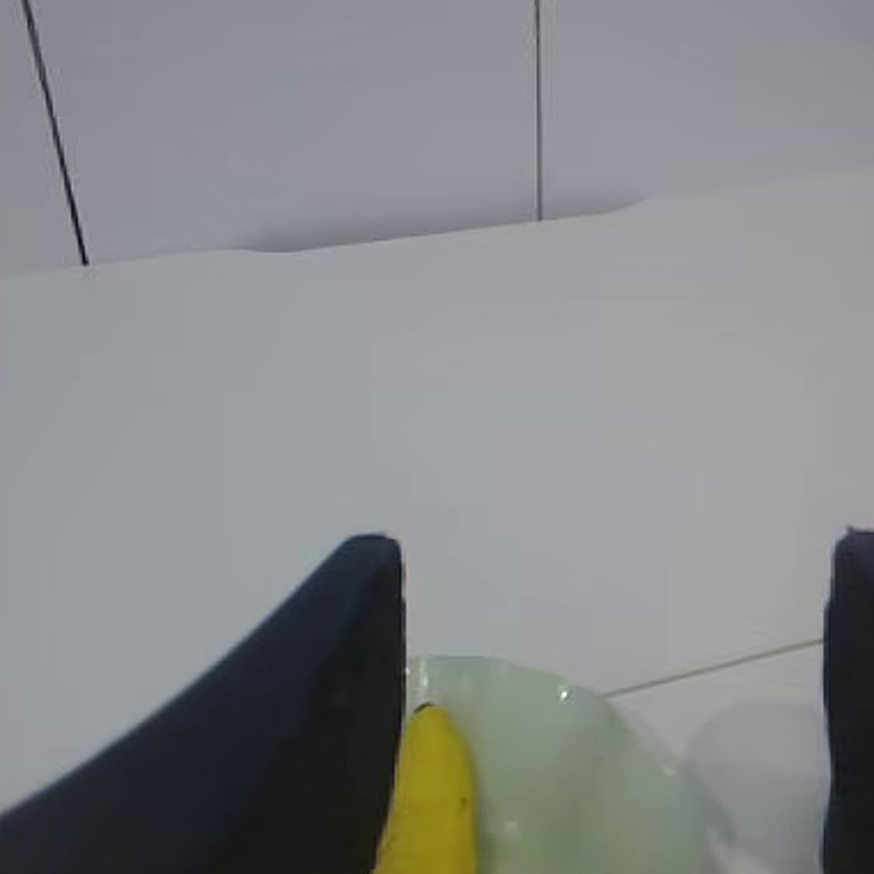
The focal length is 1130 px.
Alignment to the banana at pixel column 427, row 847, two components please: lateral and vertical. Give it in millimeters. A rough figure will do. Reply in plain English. 66 millimetres left and 261 millimetres down should do it.
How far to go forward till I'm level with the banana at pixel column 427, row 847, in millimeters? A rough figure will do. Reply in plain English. 221 millimetres forward.
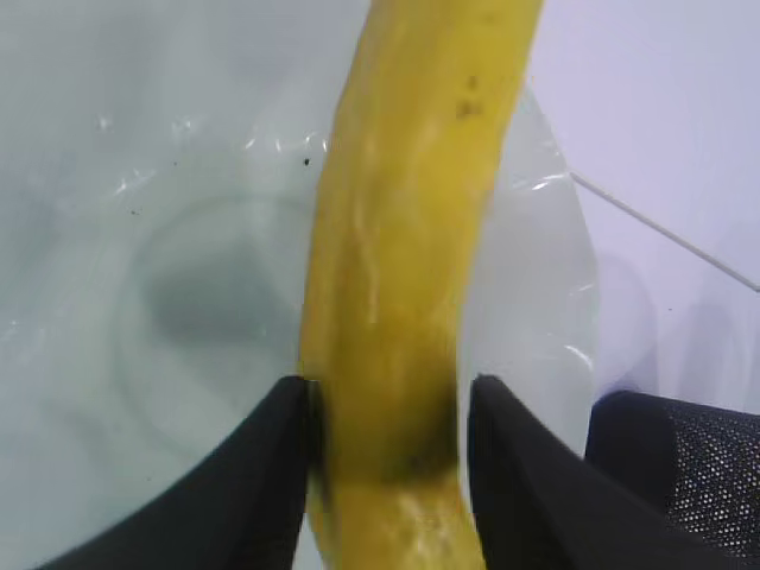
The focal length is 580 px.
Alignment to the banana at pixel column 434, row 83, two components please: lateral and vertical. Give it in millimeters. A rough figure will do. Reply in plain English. 7 millimetres right and 66 millimetres up should do it.
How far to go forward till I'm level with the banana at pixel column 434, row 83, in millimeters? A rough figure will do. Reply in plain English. 7 millimetres forward.
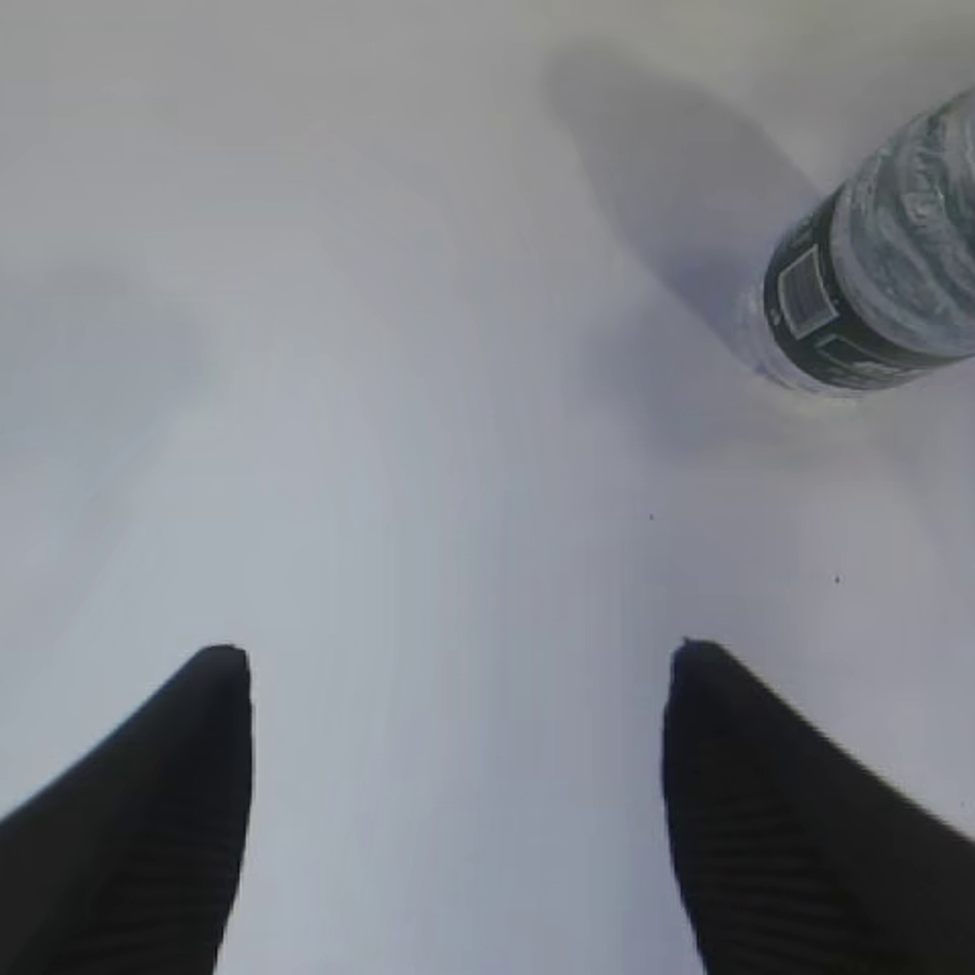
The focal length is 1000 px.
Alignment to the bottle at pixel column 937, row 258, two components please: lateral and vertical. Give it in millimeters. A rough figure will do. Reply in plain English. 111 millimetres right and 32 millimetres up should do it.
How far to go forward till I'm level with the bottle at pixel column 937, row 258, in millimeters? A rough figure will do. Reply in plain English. 132 millimetres forward.
